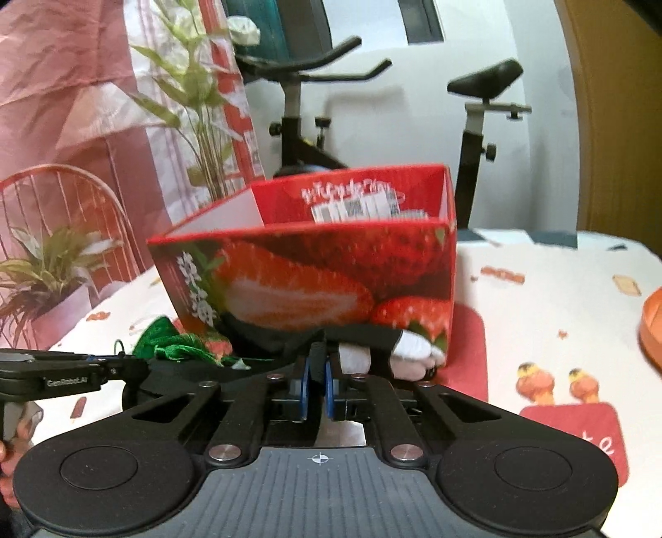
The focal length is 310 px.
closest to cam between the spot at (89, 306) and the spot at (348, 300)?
the spot at (348, 300)
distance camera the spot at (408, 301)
approximately 22.0 centimetres
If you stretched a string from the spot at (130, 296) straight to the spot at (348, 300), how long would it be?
approximately 47.0 centimetres
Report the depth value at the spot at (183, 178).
approximately 67.6 centimetres
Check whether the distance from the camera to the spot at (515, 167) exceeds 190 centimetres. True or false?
false
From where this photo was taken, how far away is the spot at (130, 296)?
approximately 51.4 centimetres
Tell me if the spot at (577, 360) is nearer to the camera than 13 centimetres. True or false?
false
